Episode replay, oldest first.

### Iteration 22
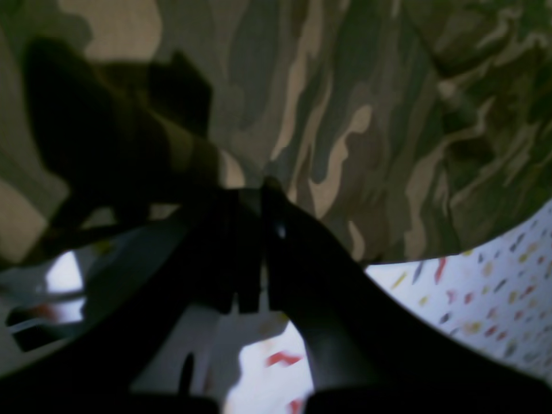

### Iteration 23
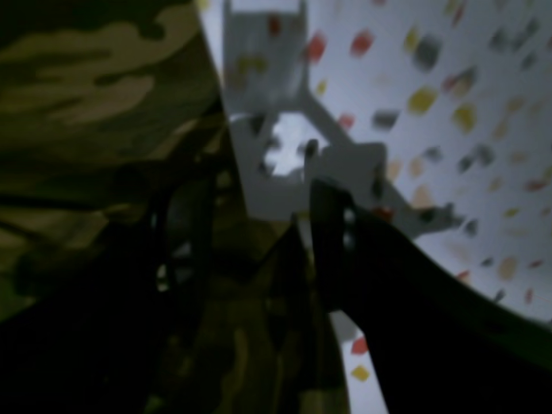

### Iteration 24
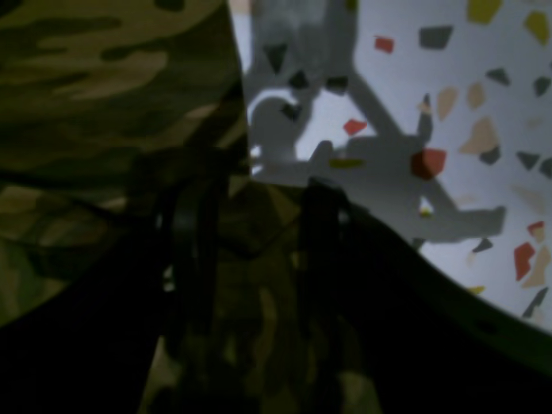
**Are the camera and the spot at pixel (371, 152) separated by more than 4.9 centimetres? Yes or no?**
Yes.

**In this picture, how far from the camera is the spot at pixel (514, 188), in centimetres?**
13.1 centimetres.

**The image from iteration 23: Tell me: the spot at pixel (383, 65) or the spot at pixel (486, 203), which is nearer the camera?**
The spot at pixel (383, 65).

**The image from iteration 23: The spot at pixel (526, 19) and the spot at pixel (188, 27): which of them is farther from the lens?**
The spot at pixel (526, 19).

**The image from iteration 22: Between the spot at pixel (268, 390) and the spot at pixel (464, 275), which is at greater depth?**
The spot at pixel (464, 275).

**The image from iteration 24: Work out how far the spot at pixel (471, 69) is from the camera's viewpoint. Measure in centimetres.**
11.9 centimetres.

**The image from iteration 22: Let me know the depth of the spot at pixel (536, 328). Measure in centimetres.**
30.0 centimetres.

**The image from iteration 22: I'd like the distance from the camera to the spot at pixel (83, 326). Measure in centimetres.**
9.2 centimetres.

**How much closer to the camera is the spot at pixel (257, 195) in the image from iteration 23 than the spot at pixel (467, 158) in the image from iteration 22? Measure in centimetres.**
6.3 centimetres.

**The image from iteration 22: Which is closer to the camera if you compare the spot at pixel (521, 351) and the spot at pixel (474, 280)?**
The spot at pixel (474, 280).

